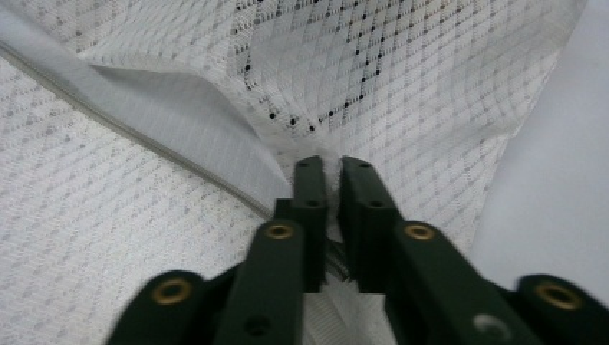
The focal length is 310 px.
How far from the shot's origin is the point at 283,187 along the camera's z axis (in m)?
0.15

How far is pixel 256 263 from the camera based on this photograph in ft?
0.21

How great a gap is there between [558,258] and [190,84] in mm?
189

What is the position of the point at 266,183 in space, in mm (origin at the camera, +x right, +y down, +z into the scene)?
(-18, 5, 148)

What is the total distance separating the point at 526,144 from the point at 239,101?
14.6 centimetres

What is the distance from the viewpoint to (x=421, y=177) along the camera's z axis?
0.14 metres

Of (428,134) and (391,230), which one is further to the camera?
(428,134)

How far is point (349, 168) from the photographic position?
10.0 centimetres

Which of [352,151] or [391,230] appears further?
[352,151]

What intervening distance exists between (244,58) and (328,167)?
0.205 ft

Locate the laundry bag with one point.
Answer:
(331, 168)

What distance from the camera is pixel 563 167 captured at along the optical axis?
0.507 ft

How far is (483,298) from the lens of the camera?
5.4 cm

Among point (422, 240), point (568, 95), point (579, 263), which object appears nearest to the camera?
point (422, 240)

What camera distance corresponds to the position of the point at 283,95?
0.472 feet

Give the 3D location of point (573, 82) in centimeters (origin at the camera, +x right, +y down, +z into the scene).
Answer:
(16.0, -5.3, 18.4)

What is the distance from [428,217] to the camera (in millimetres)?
132

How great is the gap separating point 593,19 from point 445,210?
0.665ft
